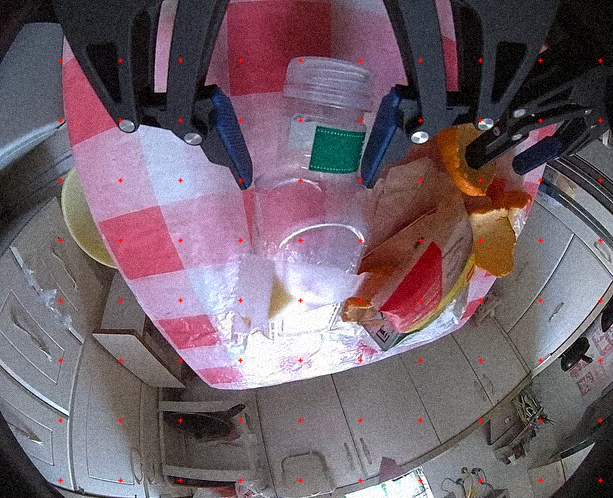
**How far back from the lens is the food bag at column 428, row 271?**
0.130 metres.

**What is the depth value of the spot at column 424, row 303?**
0.139 metres.

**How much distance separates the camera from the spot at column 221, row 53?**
0.087 metres.

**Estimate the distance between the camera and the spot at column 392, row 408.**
0.816 metres.

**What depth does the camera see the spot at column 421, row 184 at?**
0.146 metres.

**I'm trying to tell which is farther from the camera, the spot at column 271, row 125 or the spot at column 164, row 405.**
The spot at column 164, row 405.

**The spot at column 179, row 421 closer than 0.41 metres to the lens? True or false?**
False.

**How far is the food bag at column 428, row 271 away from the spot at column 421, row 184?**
0.060 metres.

